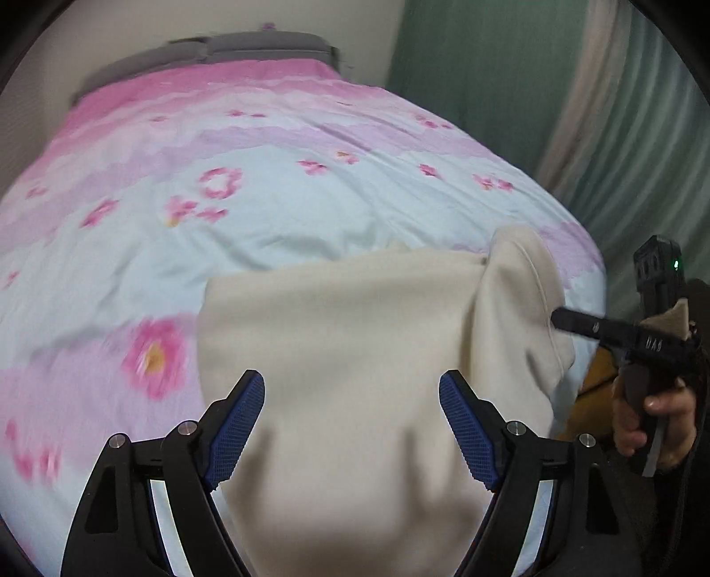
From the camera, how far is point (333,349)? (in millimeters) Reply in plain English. I'd estimate 193 mm.
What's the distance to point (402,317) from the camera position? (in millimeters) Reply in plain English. Close to 212 mm.
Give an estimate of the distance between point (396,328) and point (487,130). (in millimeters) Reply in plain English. Somewhere around 1800 mm.
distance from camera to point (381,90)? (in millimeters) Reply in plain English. 903 mm or so.
